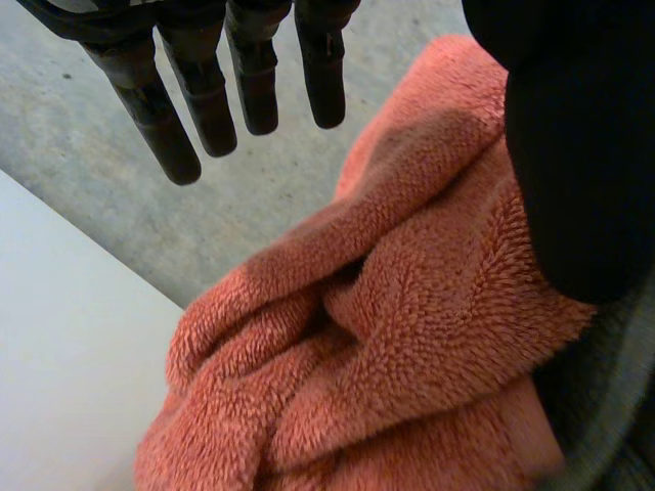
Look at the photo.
How far does the camera sit from the spot at pixel column 174, row 297, in inches? Answer: 17.0 in from the camera.
How far does the camera sit from the spot at pixel column 201, row 228, in inches? Answer: 17.1 in from the camera.
How far does the camera sit from the spot at pixel column 233, row 98, in inches? Answer: 17.2 in from the camera.
How far does the camera sit from the spot at pixel column 137, row 204, in inches? Answer: 17.0 in from the camera.
How far does the camera sit from the spot at pixel column 35, row 37, in inches? Answer: 16.8 in from the camera.
How far does the camera sit from the spot at pixel column 181, row 201, in inches? Answer: 17.1 in from the camera.
i need the depth for the spot at pixel column 153, row 269
I need it in inches. Answer: Approximately 17.0 in.
